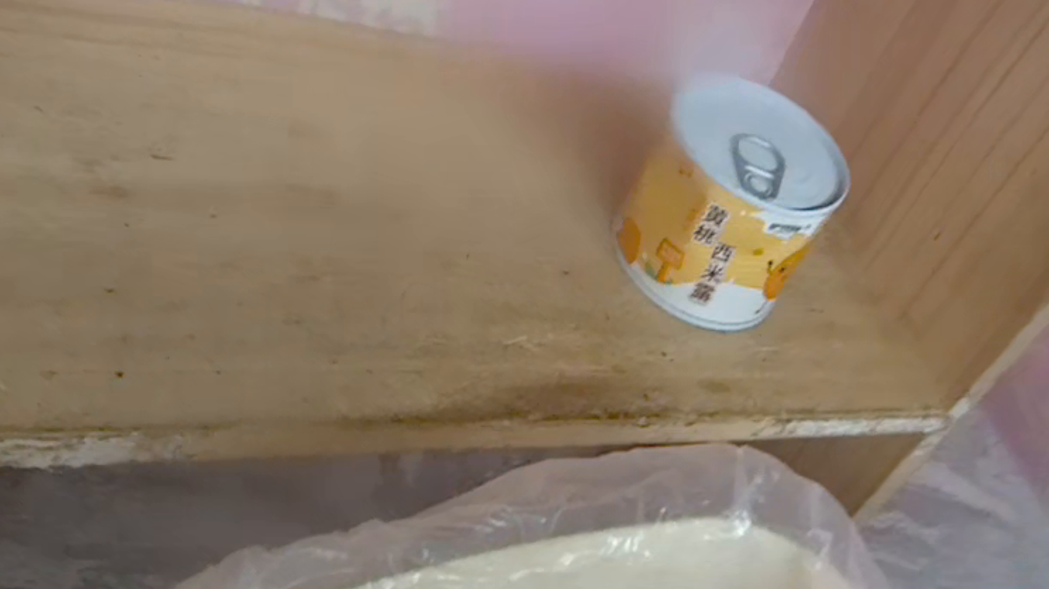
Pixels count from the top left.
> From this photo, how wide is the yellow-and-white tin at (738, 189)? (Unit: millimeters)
66 millimeters
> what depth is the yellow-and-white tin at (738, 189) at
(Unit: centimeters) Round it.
34 centimeters
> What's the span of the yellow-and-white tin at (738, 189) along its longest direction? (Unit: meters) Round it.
0.09 meters
